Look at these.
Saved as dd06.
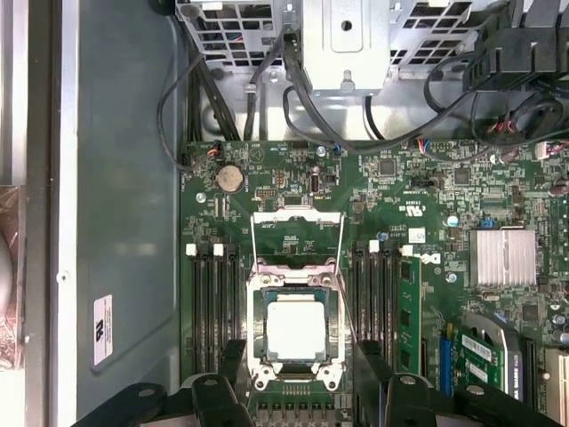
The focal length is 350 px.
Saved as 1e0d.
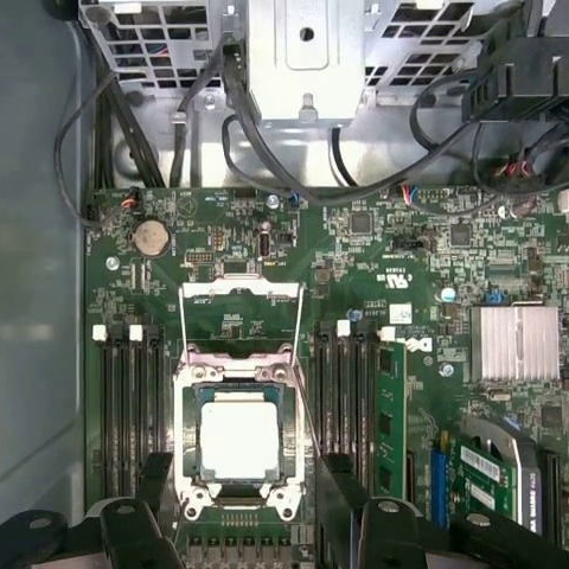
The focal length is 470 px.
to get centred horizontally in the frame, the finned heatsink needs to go left.
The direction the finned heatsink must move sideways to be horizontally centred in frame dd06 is left.
